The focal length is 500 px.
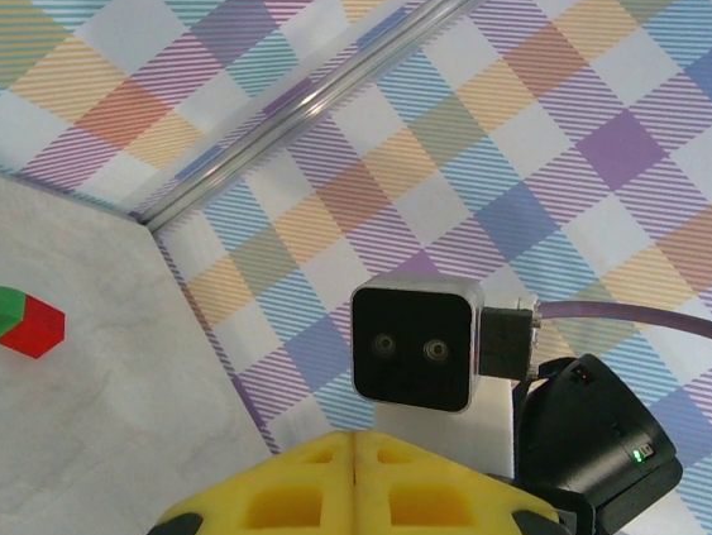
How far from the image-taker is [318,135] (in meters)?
0.80

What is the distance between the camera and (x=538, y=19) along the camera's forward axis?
0.75 metres

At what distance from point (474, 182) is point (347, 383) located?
1.168ft

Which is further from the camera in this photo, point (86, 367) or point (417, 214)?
point (417, 214)

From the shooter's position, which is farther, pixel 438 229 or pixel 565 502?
pixel 438 229

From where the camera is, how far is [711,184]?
681 mm

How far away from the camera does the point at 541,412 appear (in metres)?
0.23

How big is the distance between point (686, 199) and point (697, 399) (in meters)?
0.27

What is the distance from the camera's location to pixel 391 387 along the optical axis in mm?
165

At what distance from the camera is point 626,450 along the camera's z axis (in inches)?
8.26

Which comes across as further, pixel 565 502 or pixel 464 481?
pixel 565 502

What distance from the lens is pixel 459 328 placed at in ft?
0.51

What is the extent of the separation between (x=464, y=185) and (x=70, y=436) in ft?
1.93

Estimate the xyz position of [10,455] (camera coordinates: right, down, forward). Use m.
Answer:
(-0.245, 0.133, 0.343)

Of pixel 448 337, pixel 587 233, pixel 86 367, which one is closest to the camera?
pixel 448 337

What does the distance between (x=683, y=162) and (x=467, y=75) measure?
0.33 metres

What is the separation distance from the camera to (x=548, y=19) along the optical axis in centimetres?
74.7

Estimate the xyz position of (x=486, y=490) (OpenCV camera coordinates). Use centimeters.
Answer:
(1.8, 3.1, 6.8)

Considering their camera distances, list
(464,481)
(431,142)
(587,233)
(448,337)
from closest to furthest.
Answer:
(464,481), (448,337), (587,233), (431,142)

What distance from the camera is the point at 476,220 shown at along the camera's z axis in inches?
29.00

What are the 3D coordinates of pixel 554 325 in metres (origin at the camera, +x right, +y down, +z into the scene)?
(0.278, 0.082, 0.696)

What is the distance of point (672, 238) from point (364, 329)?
676 millimetres

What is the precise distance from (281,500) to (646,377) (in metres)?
0.73
